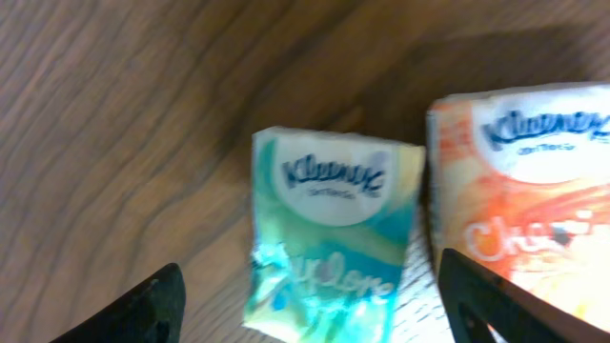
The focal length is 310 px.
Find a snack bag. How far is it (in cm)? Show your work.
Position in the image: (335, 180)
Endpoints: (256, 232), (405, 245)
Apparent span = sqrt((405 - 256)^2 + (245 - 232)^2) = 150 px
Actual span ≈ 4.8 cm
Depth = focal length * actual span / apparent span = 310 * 4.8 / 150 = 9.9 cm
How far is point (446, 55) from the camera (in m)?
0.107
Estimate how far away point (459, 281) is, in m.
0.088
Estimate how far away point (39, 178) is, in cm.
14.2
